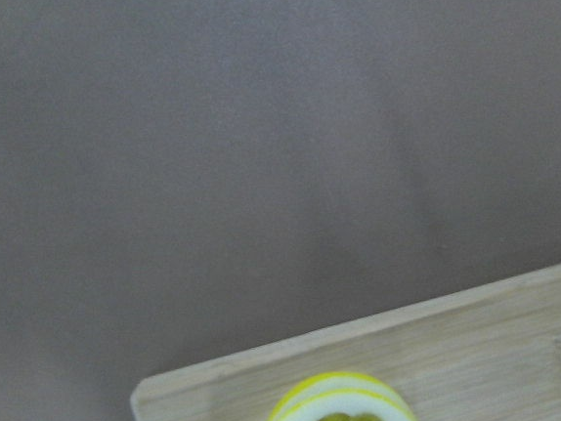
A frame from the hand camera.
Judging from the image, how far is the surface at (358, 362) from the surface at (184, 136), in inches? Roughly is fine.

It's about 4 inches.

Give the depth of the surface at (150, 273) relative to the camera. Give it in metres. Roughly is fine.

It's roughly 0.17 metres from the lens.

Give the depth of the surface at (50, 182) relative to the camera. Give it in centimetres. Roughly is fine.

17 centimetres from the camera.

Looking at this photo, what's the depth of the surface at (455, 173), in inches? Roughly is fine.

Its depth is about 7 inches.

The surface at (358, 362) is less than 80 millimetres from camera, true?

No

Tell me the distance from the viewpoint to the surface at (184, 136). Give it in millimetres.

Somewhere near 176 millimetres.

